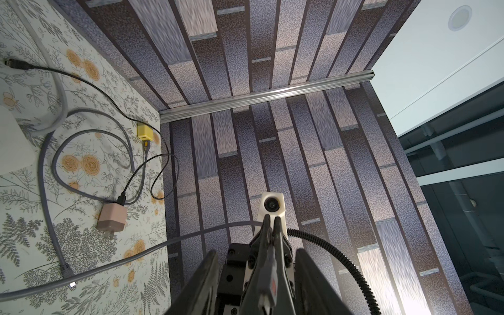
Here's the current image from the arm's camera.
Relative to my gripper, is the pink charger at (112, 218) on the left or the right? From what I can see, left.
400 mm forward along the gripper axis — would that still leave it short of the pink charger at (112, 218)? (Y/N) N
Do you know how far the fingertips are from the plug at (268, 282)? 16 mm.
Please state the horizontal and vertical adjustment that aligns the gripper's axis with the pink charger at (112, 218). Move the gripper 272 mm to the left and 163 mm down.
